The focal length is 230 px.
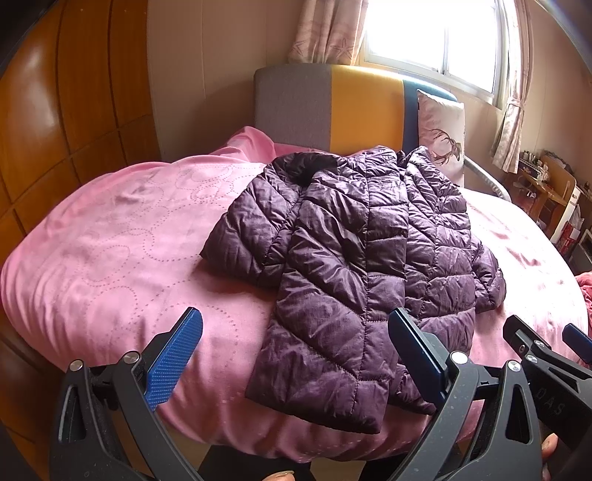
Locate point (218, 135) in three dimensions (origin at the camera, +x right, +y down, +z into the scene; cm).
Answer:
(-53.2, -75.7, 135.7)

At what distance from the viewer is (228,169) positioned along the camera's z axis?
529 millimetres

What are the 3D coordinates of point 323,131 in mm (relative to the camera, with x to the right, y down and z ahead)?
(136, -587, 1049)

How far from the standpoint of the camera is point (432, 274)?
8.95 inches

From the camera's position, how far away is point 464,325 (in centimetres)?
18.8

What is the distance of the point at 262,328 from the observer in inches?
8.95

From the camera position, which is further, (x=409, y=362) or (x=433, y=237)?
(x=433, y=237)

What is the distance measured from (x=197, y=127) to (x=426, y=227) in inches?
62.57

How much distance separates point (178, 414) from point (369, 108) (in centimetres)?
129.3

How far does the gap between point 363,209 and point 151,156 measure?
5.417ft

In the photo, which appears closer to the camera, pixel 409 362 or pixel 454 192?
pixel 409 362

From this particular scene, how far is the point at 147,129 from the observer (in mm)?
1191

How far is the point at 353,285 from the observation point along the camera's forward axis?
220 millimetres

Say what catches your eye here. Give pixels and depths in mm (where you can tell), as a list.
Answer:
- wooden wardrobe (63,111)
- pink bed (118,259): 286 mm
- purple quilted puffer jacket (352,266): 245 mm

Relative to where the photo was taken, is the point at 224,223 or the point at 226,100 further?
the point at 226,100

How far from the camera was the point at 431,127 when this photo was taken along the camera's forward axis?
89.6 cm

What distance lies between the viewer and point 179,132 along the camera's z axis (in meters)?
1.356

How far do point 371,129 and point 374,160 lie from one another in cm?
72.9
